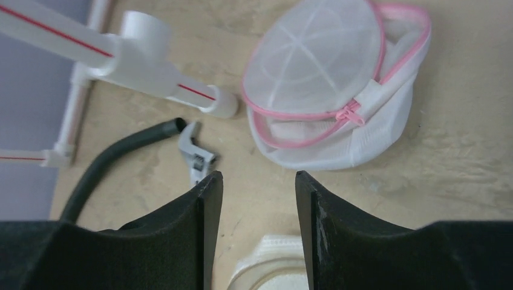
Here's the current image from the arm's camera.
Prompt: Looking at this frame, how far are the fingertips from the black corrugated hose, in mm? Digits only.
Response: 268

Prompt: Looking at this frame, how far are the fingertips from the pink-trimmed laundry bag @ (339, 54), in mm? Digits only.
Response: 159

